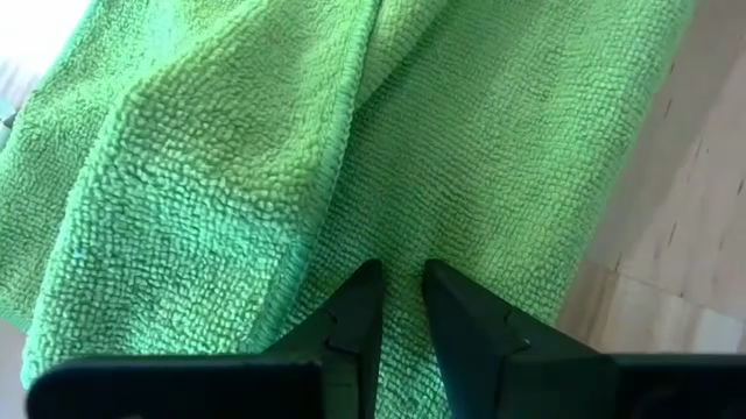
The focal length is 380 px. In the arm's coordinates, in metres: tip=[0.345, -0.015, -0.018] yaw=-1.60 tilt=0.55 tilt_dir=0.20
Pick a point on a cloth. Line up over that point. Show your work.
Cloth: pixel (400, 279)
Spot straight below the gripper: (410, 278)
Error right in the picture ≈ -0.003 m
Error up in the picture ≈ -0.001 m
Picture right, in the arm's axes = (cos(yaw), sin(yaw)) = (cos(-1.60), sin(-1.60)) = (-0.029, -1.000)
Picture up, in the arm's axes = (-sin(yaw), cos(yaw)) = (1.000, -0.029)
Move = error right × picture right + error up × picture up = -0.003 × (-0.029, -1.000) + (-0.001) × (1.000, -0.029) = (-0.001, 0.003) m
Target = tip + move = (0.345, -0.015) + (-0.001, 0.003) = (0.344, -0.012) m
Distance to move = √((-0.001)² + 0.003²) = 0.003 m
Lined up before the move (within 0.02 m)? 0.003 < 0.02, so yes
